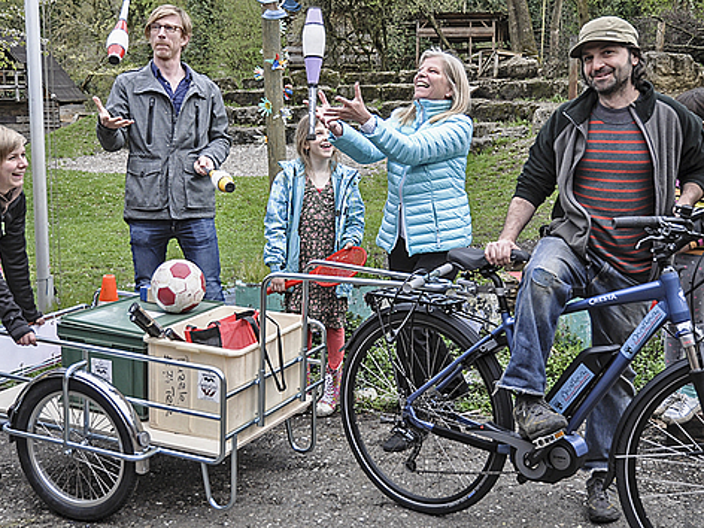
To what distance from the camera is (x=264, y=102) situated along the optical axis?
6.06 m

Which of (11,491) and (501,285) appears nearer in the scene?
(501,285)

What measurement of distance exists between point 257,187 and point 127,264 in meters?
5.70

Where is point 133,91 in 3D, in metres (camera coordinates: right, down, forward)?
(-1.20, -0.94, 4.45)

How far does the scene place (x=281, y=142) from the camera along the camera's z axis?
20.7 feet

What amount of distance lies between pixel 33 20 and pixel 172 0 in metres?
19.3

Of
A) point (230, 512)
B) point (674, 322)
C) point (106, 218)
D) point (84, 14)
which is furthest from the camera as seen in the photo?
point (84, 14)

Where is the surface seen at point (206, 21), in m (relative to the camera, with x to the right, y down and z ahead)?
(-4.36, -7.26, 24.26)

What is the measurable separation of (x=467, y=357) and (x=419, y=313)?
281 mm

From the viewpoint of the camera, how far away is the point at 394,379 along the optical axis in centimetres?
362

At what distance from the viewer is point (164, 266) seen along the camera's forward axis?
12.4 feet

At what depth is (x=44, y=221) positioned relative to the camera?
583cm

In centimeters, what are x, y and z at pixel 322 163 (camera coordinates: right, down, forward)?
(-17, -57, 461)

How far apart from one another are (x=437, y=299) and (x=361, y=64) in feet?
76.7

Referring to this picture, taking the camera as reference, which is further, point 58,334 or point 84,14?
point 84,14

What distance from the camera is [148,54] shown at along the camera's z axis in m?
24.4

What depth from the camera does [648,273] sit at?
3208mm

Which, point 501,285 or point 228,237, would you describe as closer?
point 501,285

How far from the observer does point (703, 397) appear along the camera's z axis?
9.23 feet

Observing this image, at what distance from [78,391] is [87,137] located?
19.5m

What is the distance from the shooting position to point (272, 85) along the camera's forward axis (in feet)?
20.1

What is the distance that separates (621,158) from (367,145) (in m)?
1.24

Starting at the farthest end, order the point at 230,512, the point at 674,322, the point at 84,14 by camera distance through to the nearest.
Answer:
the point at 84,14
the point at 230,512
the point at 674,322
